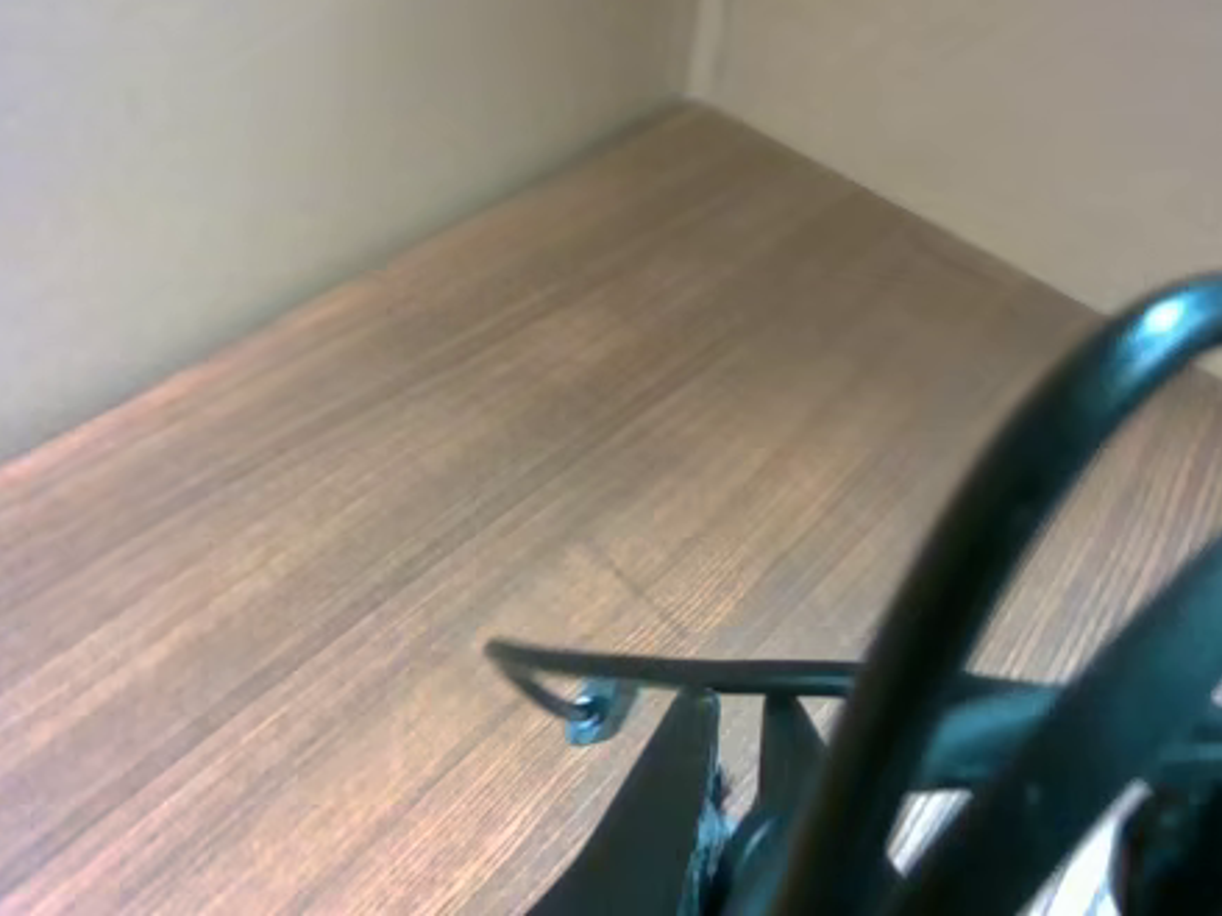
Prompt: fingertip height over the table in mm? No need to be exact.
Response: 382 mm

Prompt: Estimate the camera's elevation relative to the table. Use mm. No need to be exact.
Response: 475 mm

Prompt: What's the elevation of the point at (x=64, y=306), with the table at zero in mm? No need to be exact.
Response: 68 mm

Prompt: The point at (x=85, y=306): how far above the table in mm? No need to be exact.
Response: 63 mm

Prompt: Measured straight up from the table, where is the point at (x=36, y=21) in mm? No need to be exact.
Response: 226 mm

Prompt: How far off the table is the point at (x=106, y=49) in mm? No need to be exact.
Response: 204 mm

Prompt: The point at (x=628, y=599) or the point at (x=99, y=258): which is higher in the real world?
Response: The point at (x=99, y=258)

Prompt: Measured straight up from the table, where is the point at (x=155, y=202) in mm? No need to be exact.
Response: 109 mm

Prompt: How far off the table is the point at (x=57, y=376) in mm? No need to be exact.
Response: 24 mm

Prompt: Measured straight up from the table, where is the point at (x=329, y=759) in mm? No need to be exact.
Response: 0 mm

